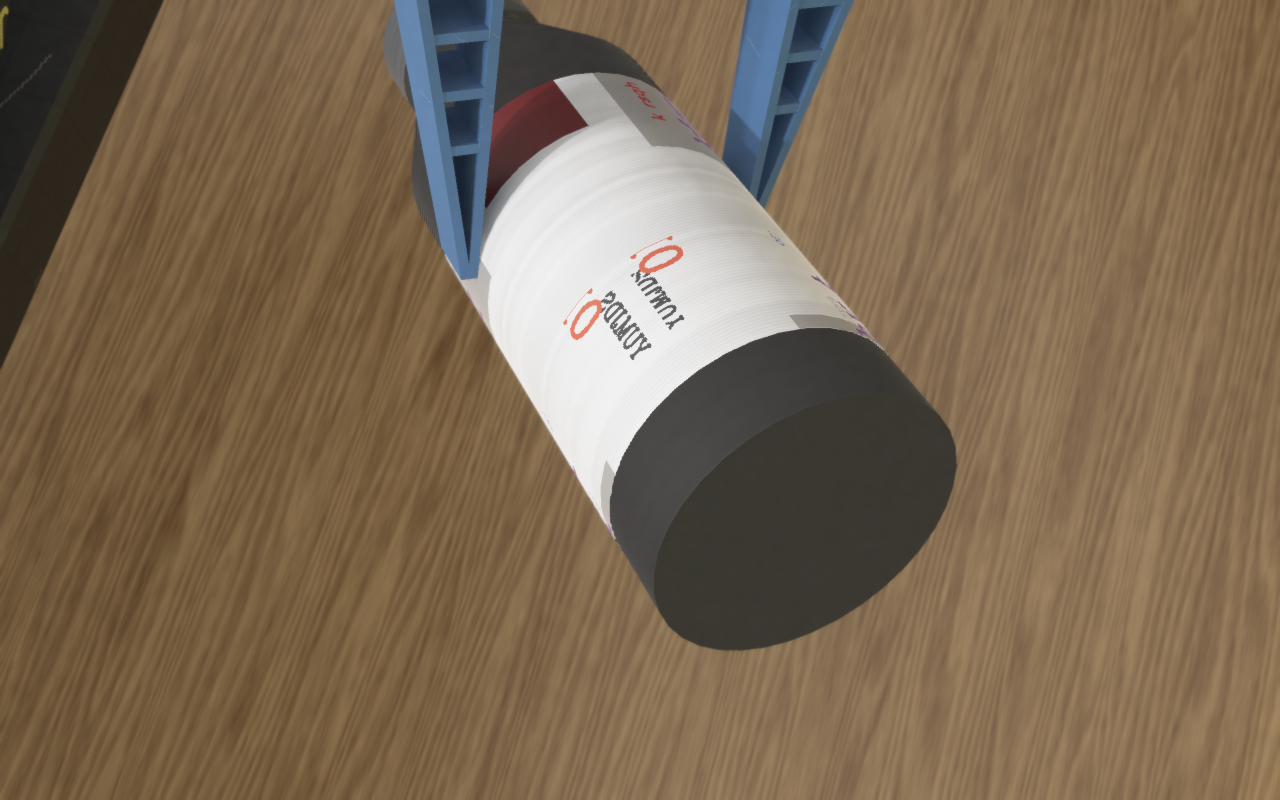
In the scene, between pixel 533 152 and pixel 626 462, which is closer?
pixel 626 462

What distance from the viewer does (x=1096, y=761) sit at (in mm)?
1288

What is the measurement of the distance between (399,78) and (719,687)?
1013 mm

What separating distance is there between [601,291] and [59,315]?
120.9cm

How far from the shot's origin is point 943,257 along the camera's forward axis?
140.8 cm

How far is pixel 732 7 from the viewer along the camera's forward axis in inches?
57.89

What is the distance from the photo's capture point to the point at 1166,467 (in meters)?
1.360

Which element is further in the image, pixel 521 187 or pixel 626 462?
pixel 521 187

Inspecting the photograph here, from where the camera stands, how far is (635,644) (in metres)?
1.301

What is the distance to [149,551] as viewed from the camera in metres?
1.307

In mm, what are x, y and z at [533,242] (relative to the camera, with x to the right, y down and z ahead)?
(-17, -24, 261)

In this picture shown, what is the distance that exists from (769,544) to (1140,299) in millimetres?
1237

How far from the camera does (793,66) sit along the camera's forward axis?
0.281 meters

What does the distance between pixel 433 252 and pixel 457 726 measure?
38.8cm

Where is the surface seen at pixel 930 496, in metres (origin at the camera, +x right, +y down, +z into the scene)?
(0.043, 0.014, 0.246)

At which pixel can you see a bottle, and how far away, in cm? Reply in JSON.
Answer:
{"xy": [688, 352], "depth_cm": 23.3}

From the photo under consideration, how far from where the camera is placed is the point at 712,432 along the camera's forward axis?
8.82 inches
